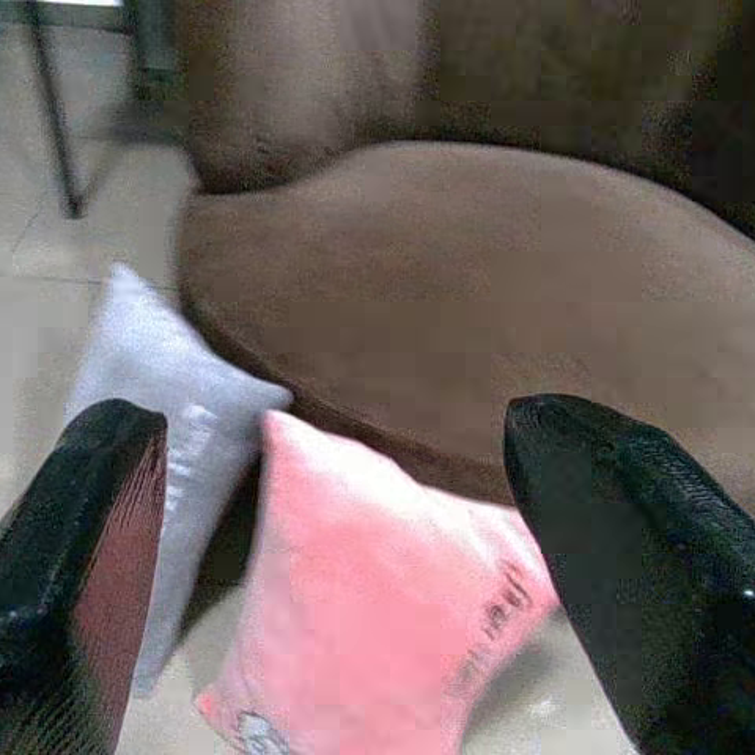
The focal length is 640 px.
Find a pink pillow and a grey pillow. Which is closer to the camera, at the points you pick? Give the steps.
Pink pillow: pixel (395, 590), depth ≈ 47.7 cm
Grey pillow: pixel (148, 357), depth ≈ 58.4 cm
Compare the depths: 47.7 < 58.4
Closer to the camera: pink pillow
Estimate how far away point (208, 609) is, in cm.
75.8
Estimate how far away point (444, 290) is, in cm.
57.1
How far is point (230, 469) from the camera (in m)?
0.586
